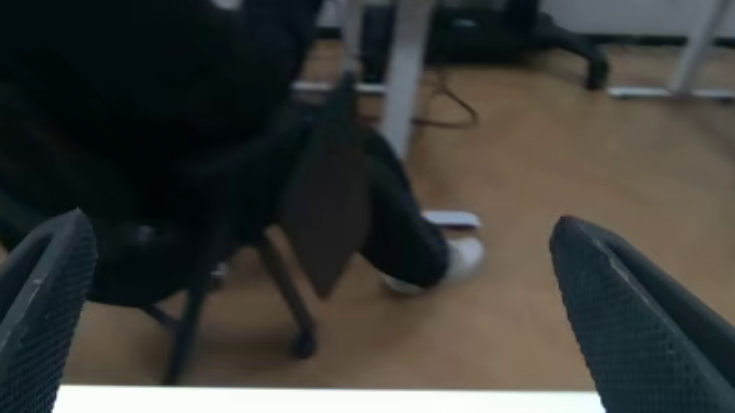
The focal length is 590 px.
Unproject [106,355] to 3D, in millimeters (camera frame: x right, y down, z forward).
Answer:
(-591, 337, 1248)

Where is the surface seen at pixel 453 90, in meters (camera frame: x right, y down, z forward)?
(0.352, -0.487, 2.639)

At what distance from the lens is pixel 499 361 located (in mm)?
1370

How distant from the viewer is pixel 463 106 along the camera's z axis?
98.69 inches

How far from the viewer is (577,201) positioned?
1991 mm

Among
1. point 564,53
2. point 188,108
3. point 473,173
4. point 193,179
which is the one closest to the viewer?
point 188,108

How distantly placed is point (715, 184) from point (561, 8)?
53.19 inches

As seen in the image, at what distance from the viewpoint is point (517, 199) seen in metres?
1.963

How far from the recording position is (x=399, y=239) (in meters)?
1.274

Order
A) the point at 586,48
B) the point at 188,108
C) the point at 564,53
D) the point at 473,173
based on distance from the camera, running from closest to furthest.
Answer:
the point at 188,108, the point at 473,173, the point at 586,48, the point at 564,53

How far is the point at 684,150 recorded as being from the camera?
2373mm

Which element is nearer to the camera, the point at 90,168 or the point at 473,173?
the point at 90,168

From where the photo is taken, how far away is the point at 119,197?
68.0cm

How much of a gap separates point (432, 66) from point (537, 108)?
1.760ft

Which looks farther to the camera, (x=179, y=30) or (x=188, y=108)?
(x=188, y=108)

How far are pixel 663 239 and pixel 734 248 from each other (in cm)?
19.5

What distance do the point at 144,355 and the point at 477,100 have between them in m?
1.783

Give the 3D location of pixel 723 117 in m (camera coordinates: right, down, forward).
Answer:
(1.423, -0.350, 2.661)

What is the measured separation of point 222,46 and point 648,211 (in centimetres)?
170.2

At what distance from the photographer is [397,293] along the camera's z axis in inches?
59.77

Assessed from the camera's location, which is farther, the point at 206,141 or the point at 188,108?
the point at 206,141

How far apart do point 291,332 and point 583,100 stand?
72.12 inches

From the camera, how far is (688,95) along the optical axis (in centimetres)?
278.4
